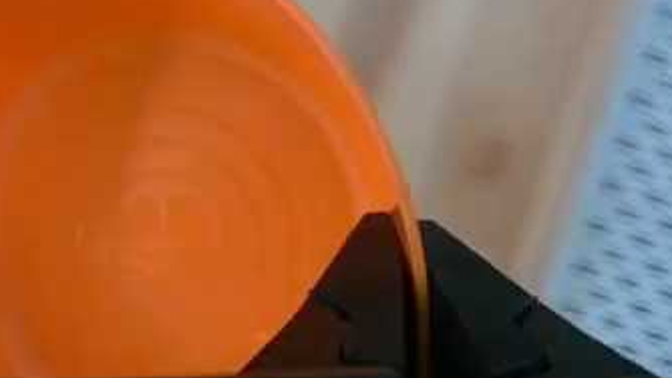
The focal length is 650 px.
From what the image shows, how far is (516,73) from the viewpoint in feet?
0.759

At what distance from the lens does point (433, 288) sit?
0.083 m

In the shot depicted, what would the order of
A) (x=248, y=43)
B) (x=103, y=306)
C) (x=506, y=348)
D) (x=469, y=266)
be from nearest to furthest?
1. (x=506, y=348)
2. (x=469, y=266)
3. (x=248, y=43)
4. (x=103, y=306)

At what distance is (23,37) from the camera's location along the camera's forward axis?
0.404 feet

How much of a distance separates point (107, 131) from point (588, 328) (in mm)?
186

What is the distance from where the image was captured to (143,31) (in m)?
0.126

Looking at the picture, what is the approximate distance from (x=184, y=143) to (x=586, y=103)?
0.157m

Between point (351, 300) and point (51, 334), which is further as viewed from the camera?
point (51, 334)

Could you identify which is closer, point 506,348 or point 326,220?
point 506,348

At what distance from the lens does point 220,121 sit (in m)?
0.131

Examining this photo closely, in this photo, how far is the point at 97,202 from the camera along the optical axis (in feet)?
0.460

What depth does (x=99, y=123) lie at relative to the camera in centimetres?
13.5

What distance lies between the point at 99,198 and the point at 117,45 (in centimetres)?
3.3

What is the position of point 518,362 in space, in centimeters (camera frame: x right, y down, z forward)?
(1.7, 1.6, 6.3)

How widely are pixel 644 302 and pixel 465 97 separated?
3.91 inches

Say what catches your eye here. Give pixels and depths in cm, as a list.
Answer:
- orange mini bowl [67, 169]: 13.8 cm

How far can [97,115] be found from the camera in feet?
0.440

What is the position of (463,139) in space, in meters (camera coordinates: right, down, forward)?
(0.047, -0.018, 0.236)
